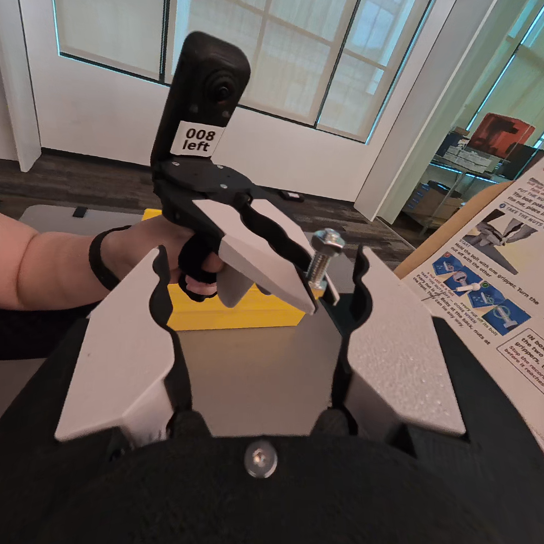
| the surface at (141, 16) distance to camera | 2.00 meters. |
| depth to the surface at (471, 181) | 4.05 meters. |
| the surface at (330, 221) range from camera | 3.03 meters. |
| depth of the surface at (541, 29) | 3.09 meters. |
| deeper object, the surface at (313, 273) vs the surface at (422, 278) | The surface at (422, 278). |
| 3D dist the surface at (422, 278) to the surface at (330, 221) | 2.70 meters. |
| Euclidean distance the surface at (541, 29) to the surface at (418, 178) | 2.04 meters. |
| direct distance the surface at (471, 181)–the surface at (141, 16) | 4.39 meters. |
